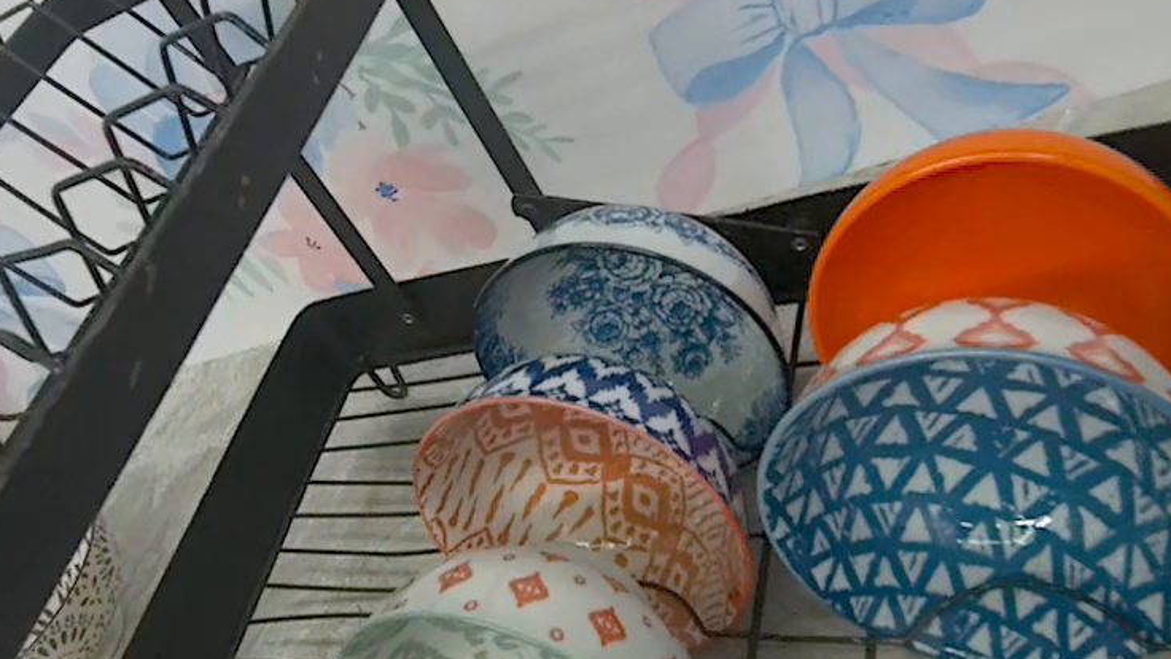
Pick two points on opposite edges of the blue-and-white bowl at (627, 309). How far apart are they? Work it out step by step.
True span ≈ 10.4 cm
Opposite edges: (503, 267), (785, 362)
Apparent span = √((785 − 503)² + (362 − 267)²) = 298 px
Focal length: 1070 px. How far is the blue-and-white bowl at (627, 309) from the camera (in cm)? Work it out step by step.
Distance from the camera = focal length × true span ÷ apparent span = 1070 × 10.4 ÷ 298 = 37.3 cm
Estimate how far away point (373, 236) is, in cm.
62.2
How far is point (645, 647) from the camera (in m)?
0.28
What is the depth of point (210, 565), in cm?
46.6
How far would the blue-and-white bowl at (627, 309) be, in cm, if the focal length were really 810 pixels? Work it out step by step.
Distance from the camera = focal length × true span ÷ apparent span = 810 × 10.4 ÷ 298 = 28.3 cm
